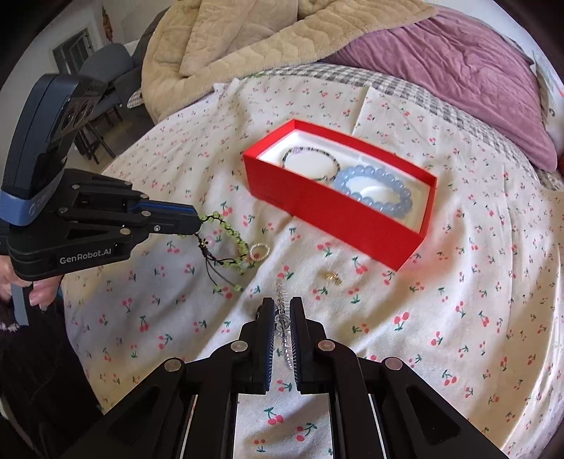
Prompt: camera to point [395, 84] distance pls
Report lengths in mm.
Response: 323 millimeters

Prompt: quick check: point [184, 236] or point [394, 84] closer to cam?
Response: Point [184, 236]

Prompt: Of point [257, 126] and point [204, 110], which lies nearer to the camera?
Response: Point [257, 126]

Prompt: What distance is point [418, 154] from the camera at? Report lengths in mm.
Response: 254 millimeters

